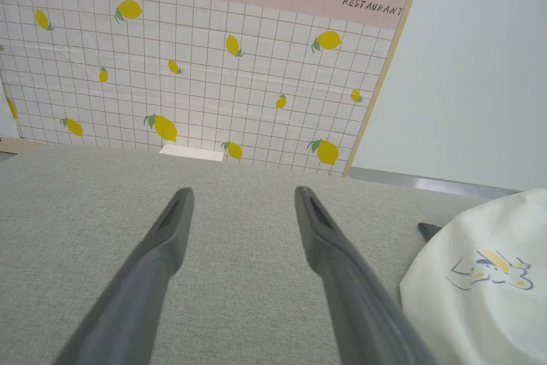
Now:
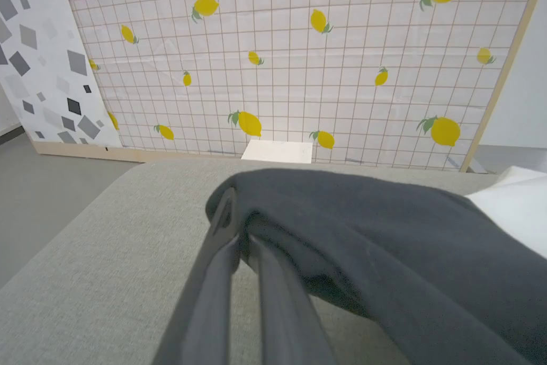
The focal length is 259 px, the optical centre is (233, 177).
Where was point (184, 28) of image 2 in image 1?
[105, 25]
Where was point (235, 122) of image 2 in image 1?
[151, 124]
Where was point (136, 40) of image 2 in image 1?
[51, 27]
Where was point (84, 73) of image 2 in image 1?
out of view
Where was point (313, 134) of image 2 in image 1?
[224, 145]
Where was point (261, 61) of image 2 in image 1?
[180, 71]
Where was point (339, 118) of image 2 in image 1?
[246, 133]
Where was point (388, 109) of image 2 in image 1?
[285, 130]
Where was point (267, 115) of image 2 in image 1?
[183, 122]
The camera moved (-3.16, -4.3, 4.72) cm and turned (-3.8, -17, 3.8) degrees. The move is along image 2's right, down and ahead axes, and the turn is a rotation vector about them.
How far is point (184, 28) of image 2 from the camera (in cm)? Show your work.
In image 1: (105, 25)
Lens distortion: small
With the camera's turn undone = (105, 25) rotated by (3.8, 17, -3.8) degrees = (178, 24)
Parallax in x = 178 - 184 = -6 px, too small to triangulate
Depth by eye: about 77.2 cm
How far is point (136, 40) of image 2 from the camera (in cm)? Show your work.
In image 1: (51, 27)
Lens distortion: too large to triangulate
Depth by eye: about 83.0 cm
